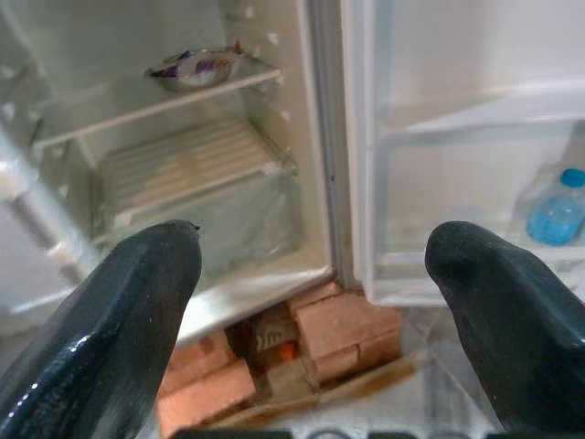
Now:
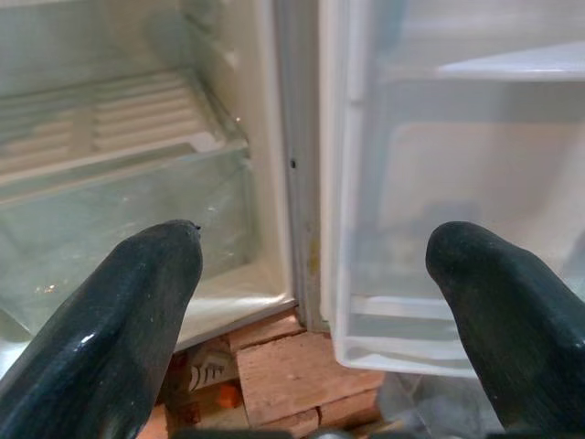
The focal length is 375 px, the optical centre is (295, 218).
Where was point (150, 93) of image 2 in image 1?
[222, 137]
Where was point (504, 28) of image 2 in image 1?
[441, 99]
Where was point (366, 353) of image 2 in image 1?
[391, 294]
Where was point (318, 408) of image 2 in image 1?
[357, 345]
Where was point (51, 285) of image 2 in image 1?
hidden
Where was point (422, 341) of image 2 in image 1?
[421, 281]
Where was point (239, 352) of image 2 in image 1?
[298, 310]
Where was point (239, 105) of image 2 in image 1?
[289, 142]
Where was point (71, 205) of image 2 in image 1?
[190, 216]
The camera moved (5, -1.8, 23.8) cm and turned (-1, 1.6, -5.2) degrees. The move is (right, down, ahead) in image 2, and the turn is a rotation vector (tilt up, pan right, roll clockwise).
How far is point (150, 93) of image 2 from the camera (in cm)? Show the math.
Match in image 1: (222, 137)
Lens distortion: small
Without the rotation = (222, 137) rotated by (1, -1.6, 5.2) degrees = (219, 123)
Parallax in x = 219 - 150 = 69 px
Pixels from centre = 219 - 295 = -76 px
Depth = (focal length * move right - pixels from centre * move ahead) / parallax = (375 * 5 - (-76) * 23.8) / 69 = (1875 - (-1808.8)) / 69 = 3683.8 / 69 = 53.4 cm
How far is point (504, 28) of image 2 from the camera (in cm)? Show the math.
Match in image 1: (441, 99)
Lens distortion: small
Without the rotation = (441, 99) rotated by (1, -1.6, 5.2) degrees = (440, 106)
Parallax in y = 106 - 28 = 78 px
Pixels from centre = 106 - 218 = -112 px
Depth = (focal length * move down - pixels from centre * move ahead) / parallax = (375 * (-1.8) - (-112) * 23.8) / 78 = (-675 - (-2665.6)) / 78 = 1990.6 / 78 = 25.5 cm
